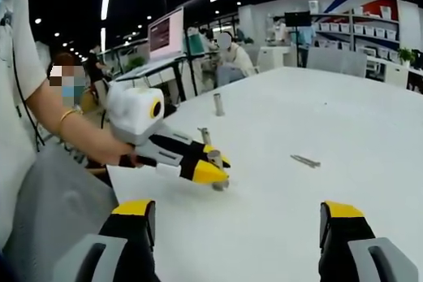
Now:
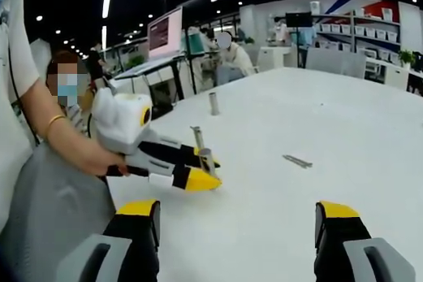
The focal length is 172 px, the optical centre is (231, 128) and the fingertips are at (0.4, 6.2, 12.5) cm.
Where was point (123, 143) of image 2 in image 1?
[132, 134]
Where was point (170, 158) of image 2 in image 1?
[179, 150]
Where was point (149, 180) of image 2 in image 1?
[157, 171]
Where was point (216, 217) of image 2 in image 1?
[224, 215]
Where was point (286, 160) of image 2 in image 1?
[293, 160]
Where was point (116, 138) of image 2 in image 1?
[126, 129]
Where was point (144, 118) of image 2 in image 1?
[153, 110]
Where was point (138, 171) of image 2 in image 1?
[147, 160]
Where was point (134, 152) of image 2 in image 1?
[144, 143]
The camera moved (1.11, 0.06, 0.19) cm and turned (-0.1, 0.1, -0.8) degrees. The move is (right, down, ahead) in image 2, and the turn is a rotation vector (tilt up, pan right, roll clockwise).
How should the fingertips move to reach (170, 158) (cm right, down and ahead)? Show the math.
Same point in image 1: (179, 150)
Lens distortion: small
Corrected for the turn = (179, 150) rotated by (0.1, -0.1, 0.8) degrees = (178, 149)
Shift in y = 149 − 158 = -9 px, too small to triangulate
Estimated depth ≈ 24.4 cm
Right of the camera ≈ -9.3 cm
Down from the camera ≈ 4.5 cm
Offset = (right, down, depth) − fingertips = (-9.3, 4.5, 24.4) − (0.4, 6.2, 12.5) = (-9.7, -1.7, 11.9) cm
Between the fingers? no
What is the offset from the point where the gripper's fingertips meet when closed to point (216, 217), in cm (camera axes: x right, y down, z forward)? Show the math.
Same point in image 1: (224, 215)
Lens distortion: too large to triangulate
Estimated depth ≈ 20.9 cm
Right of the camera ≈ -2.1 cm
Down from the camera ≈ 12.0 cm
Offset = (right, down, depth) − fingertips = (-2.1, 12.0, 20.9) − (0.4, 6.2, 12.5) = (-2.5, 5.8, 8.4) cm
Between the fingers? no
